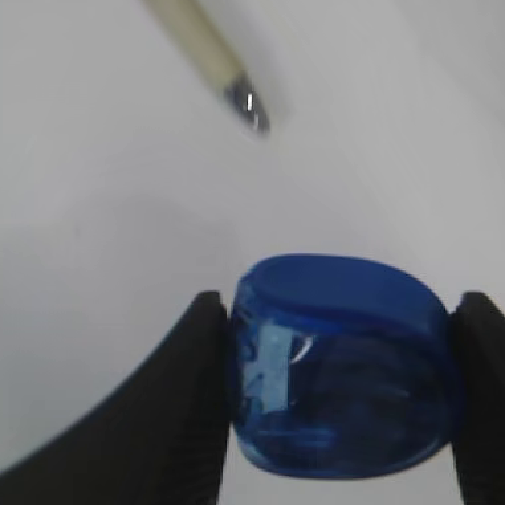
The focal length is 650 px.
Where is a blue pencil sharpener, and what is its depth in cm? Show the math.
Location: (346, 390)
Edge pixels: (229, 366), (455, 366)
Apparent size = 455 - 229 = 226 px
True size: about 3.5 cm
Depth = focal length * true size / apparent size = 650 * 3.5 / 226 = 10.1 cm
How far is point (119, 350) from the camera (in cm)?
18.7
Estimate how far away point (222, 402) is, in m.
0.098
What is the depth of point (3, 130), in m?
0.179
